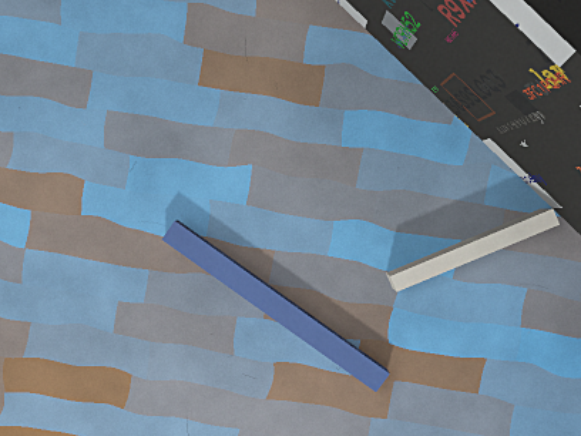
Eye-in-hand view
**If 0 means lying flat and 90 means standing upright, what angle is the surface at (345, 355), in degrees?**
1

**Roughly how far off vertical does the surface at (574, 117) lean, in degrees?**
0

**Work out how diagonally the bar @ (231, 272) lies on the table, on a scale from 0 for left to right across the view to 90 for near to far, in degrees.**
35

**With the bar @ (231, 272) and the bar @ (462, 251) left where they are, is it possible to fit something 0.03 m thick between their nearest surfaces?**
Yes.

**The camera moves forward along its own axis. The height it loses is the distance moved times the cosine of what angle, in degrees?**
1

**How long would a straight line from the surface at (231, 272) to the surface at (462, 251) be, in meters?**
0.13

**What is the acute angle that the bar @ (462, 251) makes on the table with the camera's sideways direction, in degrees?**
23

